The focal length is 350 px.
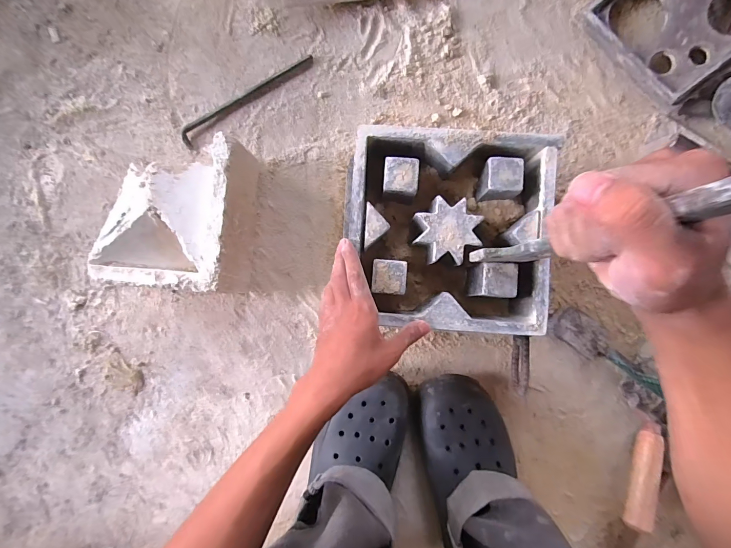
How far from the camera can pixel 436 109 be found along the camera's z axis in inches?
20.83

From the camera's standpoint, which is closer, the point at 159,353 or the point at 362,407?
the point at 362,407

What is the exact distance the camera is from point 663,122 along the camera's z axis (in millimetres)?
505

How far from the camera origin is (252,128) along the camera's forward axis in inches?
21.00

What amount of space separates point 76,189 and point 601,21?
0.825 meters

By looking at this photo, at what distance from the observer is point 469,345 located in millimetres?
524

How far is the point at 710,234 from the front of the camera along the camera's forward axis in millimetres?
153

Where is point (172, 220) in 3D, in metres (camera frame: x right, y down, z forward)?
(-0.244, -0.067, 0.443)

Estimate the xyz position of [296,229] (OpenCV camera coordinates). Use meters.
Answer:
(-0.104, -0.068, 0.528)

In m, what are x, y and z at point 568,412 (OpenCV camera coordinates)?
(0.302, 0.205, 0.521)

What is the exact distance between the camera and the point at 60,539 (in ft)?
1.745

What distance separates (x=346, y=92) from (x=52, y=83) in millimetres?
469

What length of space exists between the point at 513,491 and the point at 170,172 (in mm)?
563

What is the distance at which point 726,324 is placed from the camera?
0.600ft

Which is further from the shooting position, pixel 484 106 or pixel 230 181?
pixel 484 106

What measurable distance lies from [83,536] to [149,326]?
0.331m

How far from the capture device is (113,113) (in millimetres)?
549

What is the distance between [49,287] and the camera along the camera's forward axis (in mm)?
550

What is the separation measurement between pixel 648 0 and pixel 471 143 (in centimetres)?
40.3

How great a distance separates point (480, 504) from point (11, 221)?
0.781m

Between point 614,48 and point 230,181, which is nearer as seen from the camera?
point 230,181
